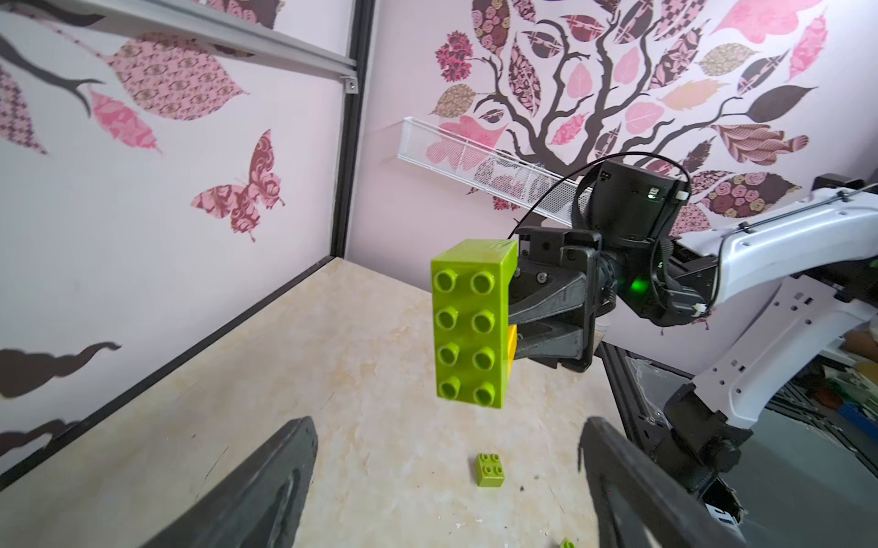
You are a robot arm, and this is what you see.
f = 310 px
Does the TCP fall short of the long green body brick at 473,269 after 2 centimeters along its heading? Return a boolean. true
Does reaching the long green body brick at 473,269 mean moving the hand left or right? right
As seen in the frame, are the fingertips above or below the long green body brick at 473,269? below
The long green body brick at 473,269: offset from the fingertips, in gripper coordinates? 1.3 centimeters right, 2.9 centimeters up, 4.9 centimeters forward
